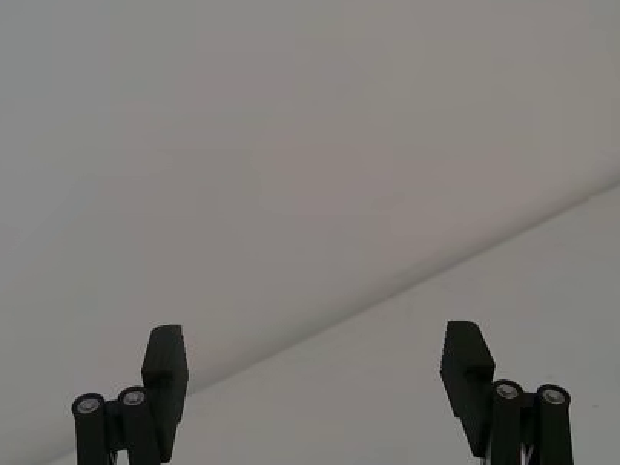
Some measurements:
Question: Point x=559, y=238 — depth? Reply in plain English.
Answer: The camera sees point x=559, y=238 at a depth of 47.8 centimeters.

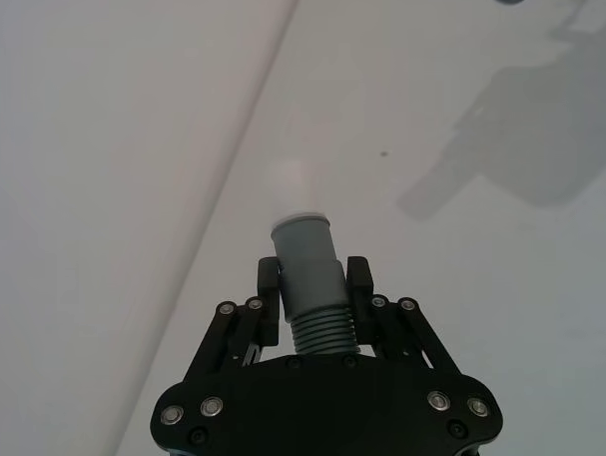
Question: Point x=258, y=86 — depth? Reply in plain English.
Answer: The camera sees point x=258, y=86 at a depth of 48.4 centimeters.

